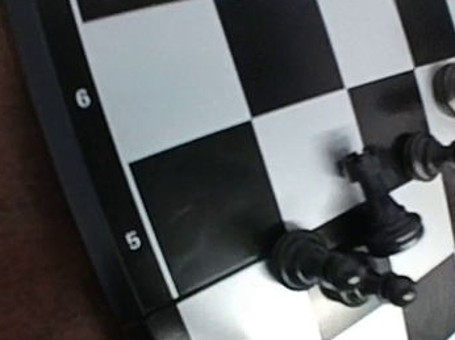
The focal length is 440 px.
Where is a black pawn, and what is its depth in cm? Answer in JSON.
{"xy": [395, 230], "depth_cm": 11.0}
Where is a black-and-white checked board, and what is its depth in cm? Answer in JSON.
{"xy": [201, 89], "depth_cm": 9.7}
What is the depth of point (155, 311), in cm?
9.4
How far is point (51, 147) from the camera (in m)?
0.083
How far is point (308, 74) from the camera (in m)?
0.111
